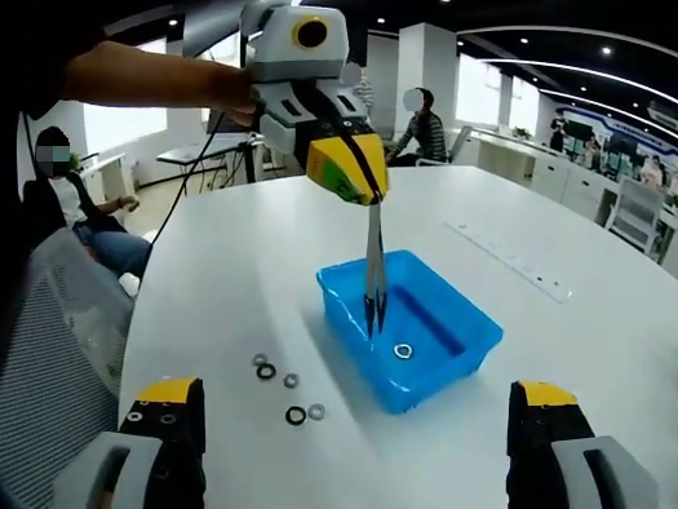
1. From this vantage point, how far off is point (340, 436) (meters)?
Approximately 0.184 meters.
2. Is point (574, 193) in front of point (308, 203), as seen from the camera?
Nope.
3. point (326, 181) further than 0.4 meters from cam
Nope.
